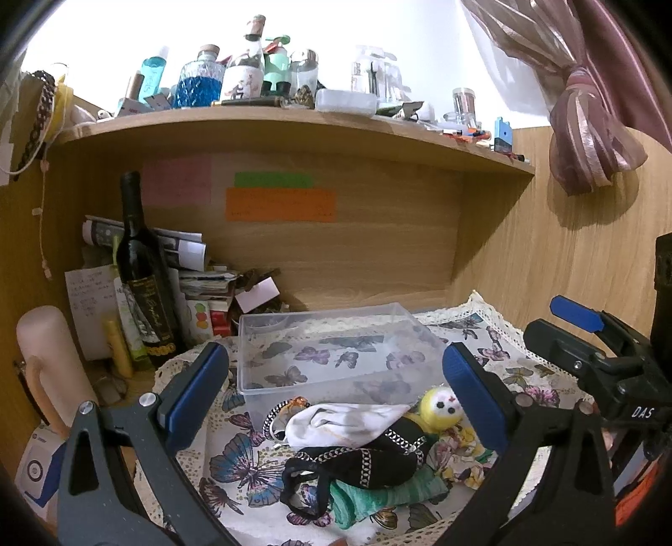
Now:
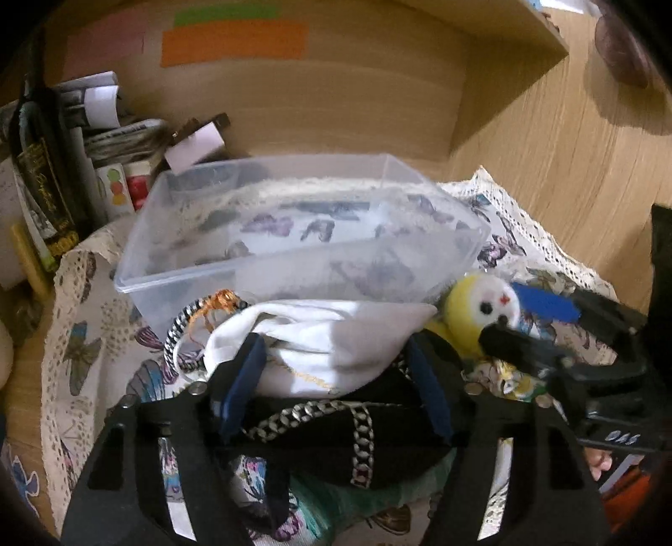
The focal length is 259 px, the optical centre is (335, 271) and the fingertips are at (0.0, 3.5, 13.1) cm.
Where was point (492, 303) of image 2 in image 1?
[444, 401]
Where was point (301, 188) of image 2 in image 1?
[334, 326]
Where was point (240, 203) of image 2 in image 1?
[291, 337]
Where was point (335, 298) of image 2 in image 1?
[359, 402]
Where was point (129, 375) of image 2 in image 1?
[226, 440]
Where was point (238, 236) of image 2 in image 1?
[292, 362]
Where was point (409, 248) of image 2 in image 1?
[409, 371]
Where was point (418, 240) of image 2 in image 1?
[416, 365]
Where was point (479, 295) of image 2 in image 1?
[436, 398]
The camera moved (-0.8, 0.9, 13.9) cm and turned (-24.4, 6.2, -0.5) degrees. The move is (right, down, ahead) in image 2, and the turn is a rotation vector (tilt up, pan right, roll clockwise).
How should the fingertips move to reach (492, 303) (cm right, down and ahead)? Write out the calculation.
Same point in image 1: (444, 401)
Lens distortion: large, but it mostly cancels out here
Corrected for the turn = (444, 401) rotated by (24.4, -6.2, 0.5) degrees = (402, 280)
Shift in x = 402 - 492 = -90 px
Pixels from centre = 402 - 335 = 67 px
Depth = (focal length × move right - pixels from centre × move ahead) / shift = (259 × (-0.8) - 67 × 13.9) / (-90) = (-207.2 - 931.3) / (-90) = -1138.5 / (-90) = 12.7 cm
Right of the camera ≈ 8.9 cm
Down from the camera ≈ 1.8 cm
Offset = (right, down, depth) - fingertips = (8.9, 1.8, 12.7) - (0.0, 3.5, 13.1) = (8.9, -1.7, -0.4) cm
Between the fingers? no
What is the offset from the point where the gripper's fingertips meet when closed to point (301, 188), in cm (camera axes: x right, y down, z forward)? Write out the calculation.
Same point in image 1: (334, 326)
Lens distortion: too large to triangulate
Depth ≈ 30.6 cm
Right of the camera ≈ -4.2 cm
Down from the camera ≈ -10.3 cm
Offset = (right, down, depth) - fingertips = (-4.2, -10.3, 30.6) - (0.0, 3.5, 13.1) = (-4.2, -13.8, 17.5) cm
Between the fingers? no
